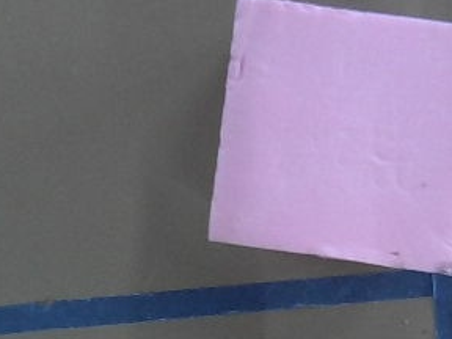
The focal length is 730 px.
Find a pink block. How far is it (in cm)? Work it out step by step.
Pixel: (352, 120)
Edges: (332, 256), (367, 12)
Apparent size = √((367 − 332)² + (256 − 12)²) = 246 px
True size ≈ 5.8 cm
Depth = focal length × true size / apparent size = 730 × 5.8 / 246 = 17.2 cm
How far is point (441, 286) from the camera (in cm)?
24.0
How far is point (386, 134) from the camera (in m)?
0.17
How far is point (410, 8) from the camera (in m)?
0.23
